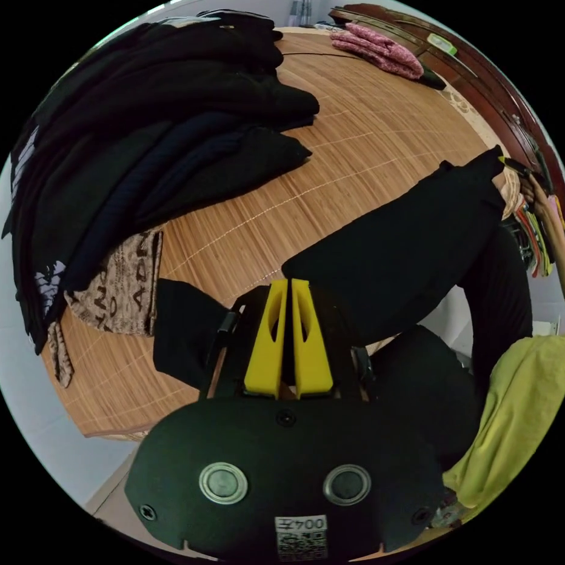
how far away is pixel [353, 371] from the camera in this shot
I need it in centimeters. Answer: 6.3 cm from the camera.
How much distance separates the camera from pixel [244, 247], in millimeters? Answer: The camera is 187 mm from pixel [244, 247].
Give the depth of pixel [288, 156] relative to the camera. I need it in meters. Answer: It's 0.178 m away.
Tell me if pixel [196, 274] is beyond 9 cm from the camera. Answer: Yes
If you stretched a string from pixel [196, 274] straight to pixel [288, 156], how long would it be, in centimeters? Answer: Just about 18.2 cm.
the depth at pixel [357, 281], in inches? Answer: 7.3 in from the camera.
